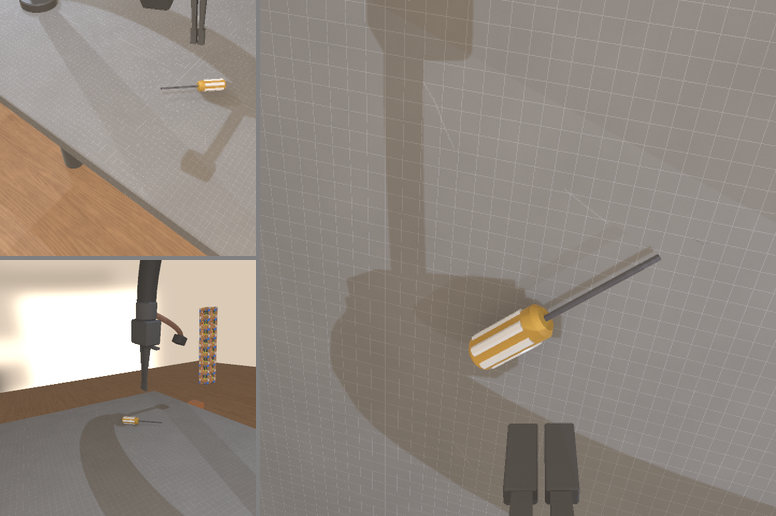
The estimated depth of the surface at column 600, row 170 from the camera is 21.9 cm.
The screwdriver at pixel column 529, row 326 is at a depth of 24.0 cm.
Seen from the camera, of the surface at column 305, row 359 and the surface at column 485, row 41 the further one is the surface at column 305, row 359.
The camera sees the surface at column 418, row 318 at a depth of 28.1 cm.
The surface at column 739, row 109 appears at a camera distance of 19.3 cm.
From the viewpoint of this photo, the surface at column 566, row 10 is 19.6 cm away.
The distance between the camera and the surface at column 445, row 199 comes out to 24.5 cm.
